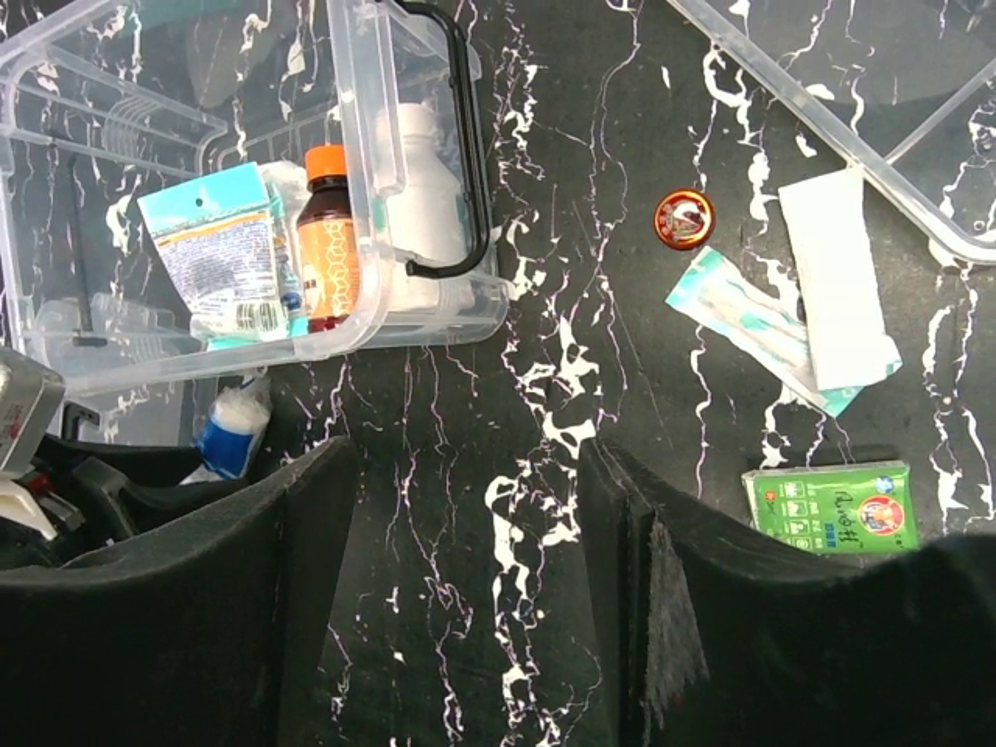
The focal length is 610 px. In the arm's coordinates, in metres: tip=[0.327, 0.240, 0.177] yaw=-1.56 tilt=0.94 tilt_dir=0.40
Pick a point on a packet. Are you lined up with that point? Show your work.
Packet: at (848, 506)
Where the gripper would land if lowered straight down: (629, 403)
Offset right in the image ≈ 0.093 m
Offset up in the image ≈ -0.036 m
Image right, in the arm's axes = (cos(yaw), sin(yaw)) = (cos(-1.56), sin(-1.56)) = (0.011, -1.000)
Image up, in the arm's axes = (-sin(yaw), cos(yaw)) = (1.000, 0.011)
Move = offset right × image right + offset up × image up = 0.093 × (0.011, -1.000) + (-0.036) × (1.000, 0.011) = (-0.035, -0.093) m
Goal = tip + move = (0.327, 0.240) + (-0.035, -0.093) = (0.292, 0.147) m
Distance to move = √((-0.035)² + (-0.093)²) = 0.099 m
Lined up (within 0.02 m)? 0.099 ≥ 0.02, so no
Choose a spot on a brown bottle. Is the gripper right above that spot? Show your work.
Brown bottle: at (330, 260)
Where the gripper would land if lowered straight down: (629, 403)
Offset right in the image ≈ -0.138 m
Offset up in the image ≈ 0.069 m
Image right, in the arm's axes = (cos(yaw), sin(yaw)) = (cos(-1.56), sin(-1.56)) = (0.011, -1.000)
Image up, in the arm's axes = (-sin(yaw), cos(yaw)) = (1.000, 0.011)
Move = offset right × image right + offset up × image up = -0.138 × (0.011, -1.000) + 0.069 × (1.000, 0.011) = (0.067, 0.139) m
Goal = tip + move = (0.327, 0.240) + (0.067, 0.139) = (0.394, 0.379) m
Distance to move = √(0.067² + 0.139²) = 0.154 m
Lined up (within 0.02 m)? 0.154 ≥ 0.02, so no
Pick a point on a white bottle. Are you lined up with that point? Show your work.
White bottle: at (424, 213)
Where the gripper would land if lowered straight down: (629, 403)
Offset right in the image ≈ -0.082 m
Offset up in the image ≈ 0.087 m
Image right, in the arm's axes = (cos(yaw), sin(yaw)) = (cos(-1.56), sin(-1.56)) = (0.011, -1.000)
Image up, in the arm's axes = (-sin(yaw), cos(yaw)) = (1.000, 0.011)
Move = offset right × image right + offset up × image up = -0.082 × (0.011, -1.000) + 0.087 × (1.000, 0.011) = (0.086, 0.083) m
Goal = tip + move = (0.327, 0.240) + (0.086, 0.083) = (0.413, 0.323) m
Distance to move = √(0.086² + 0.083²) = 0.120 m
Lined up (within 0.02 m)? 0.120 ≥ 0.02, so no
